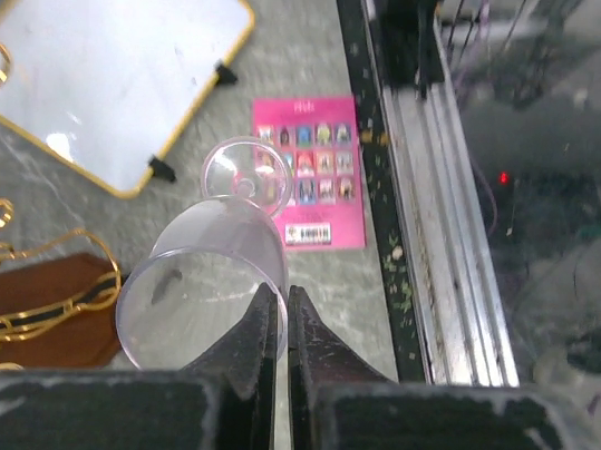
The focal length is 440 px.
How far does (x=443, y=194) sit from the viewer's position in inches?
20.72

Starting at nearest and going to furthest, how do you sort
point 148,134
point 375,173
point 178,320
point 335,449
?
1. point 335,449
2. point 178,320
3. point 148,134
4. point 375,173

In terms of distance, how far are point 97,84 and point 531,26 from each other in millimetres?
579

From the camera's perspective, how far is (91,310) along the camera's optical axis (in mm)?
476

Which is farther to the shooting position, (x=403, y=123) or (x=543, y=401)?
(x=403, y=123)

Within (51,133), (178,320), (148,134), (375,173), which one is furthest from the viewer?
(375,173)

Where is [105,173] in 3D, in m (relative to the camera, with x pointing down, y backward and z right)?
(-0.058, -0.489, -0.221)

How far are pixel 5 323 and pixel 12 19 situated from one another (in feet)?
1.054

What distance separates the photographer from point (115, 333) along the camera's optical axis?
0.471 meters

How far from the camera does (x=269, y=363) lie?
85mm

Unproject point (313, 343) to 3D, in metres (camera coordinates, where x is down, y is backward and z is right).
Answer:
(0.026, -0.094, 0.003)

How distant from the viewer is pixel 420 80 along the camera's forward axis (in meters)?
0.557

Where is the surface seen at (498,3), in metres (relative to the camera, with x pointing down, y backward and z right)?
(-0.315, -0.637, 0.283)

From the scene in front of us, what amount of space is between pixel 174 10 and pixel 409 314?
1.493 ft

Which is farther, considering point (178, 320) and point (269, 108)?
point (269, 108)

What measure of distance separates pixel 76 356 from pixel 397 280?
37.1 cm

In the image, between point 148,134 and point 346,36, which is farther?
point 346,36

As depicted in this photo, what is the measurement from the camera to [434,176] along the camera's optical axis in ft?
1.756

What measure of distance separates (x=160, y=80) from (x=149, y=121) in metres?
0.051

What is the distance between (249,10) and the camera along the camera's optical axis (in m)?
0.573

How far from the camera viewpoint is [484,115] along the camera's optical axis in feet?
1.936

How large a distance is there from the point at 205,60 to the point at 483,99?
36.8 centimetres

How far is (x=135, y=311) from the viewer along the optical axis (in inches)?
5.84
